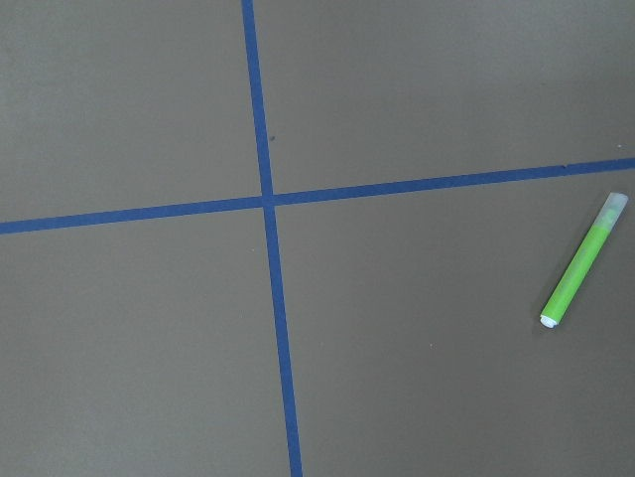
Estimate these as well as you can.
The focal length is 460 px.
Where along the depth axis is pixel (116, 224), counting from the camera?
Roughly 16.0 inches
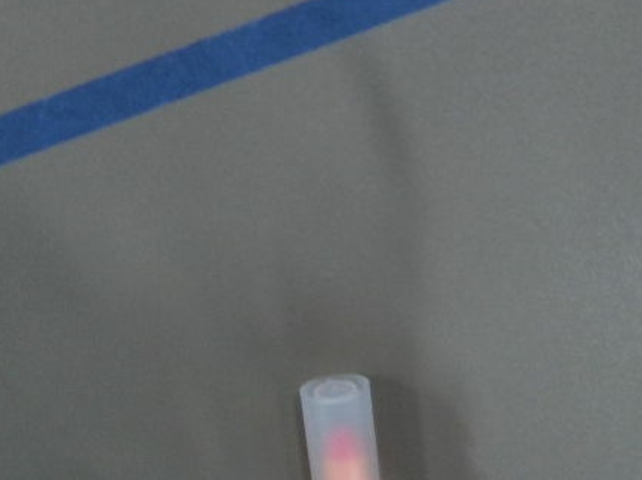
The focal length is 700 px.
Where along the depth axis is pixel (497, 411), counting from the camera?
Roughly 6.6 inches
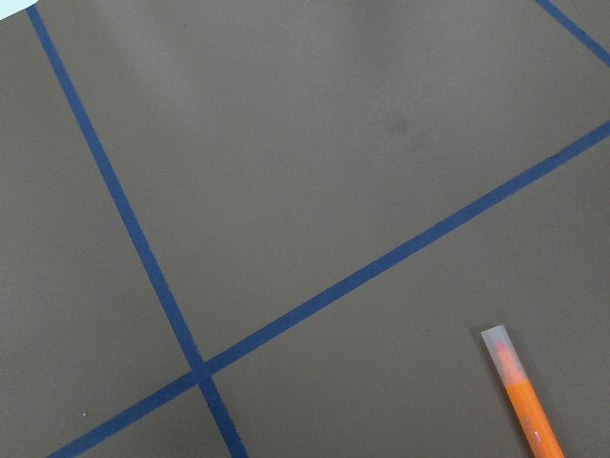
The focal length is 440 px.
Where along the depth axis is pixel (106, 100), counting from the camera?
Roughly 15.3 inches
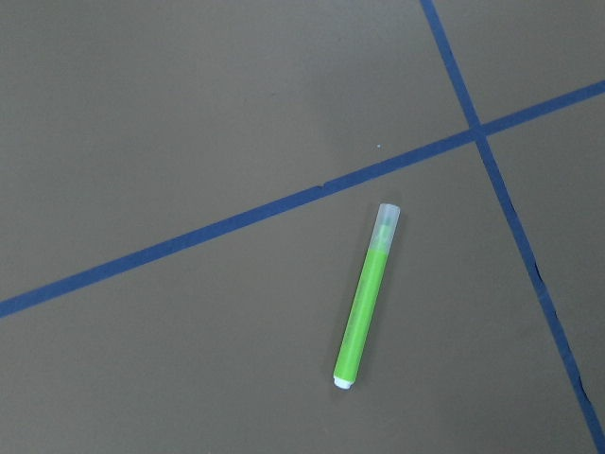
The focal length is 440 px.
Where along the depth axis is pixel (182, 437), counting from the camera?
Roughly 11.9 inches
